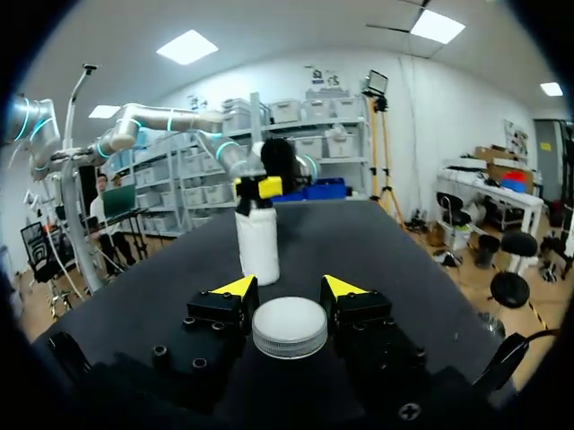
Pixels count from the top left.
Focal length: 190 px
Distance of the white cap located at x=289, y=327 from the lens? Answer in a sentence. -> In camera coordinates, the white cap located at x=289, y=327 has a depth of 7.8cm.
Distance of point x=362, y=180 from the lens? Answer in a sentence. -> In camera coordinates, point x=362, y=180 has a depth of 216.6cm.
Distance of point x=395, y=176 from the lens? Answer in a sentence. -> In camera coordinates, point x=395, y=176 has a depth of 212.5cm.
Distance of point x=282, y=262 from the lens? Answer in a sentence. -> In camera coordinates, point x=282, y=262 has a depth of 38.6cm.
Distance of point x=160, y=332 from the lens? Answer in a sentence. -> In camera coordinates, point x=160, y=332 has a depth of 18.1cm.
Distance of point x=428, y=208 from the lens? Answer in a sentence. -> In camera coordinates, point x=428, y=208 has a depth of 215.0cm.
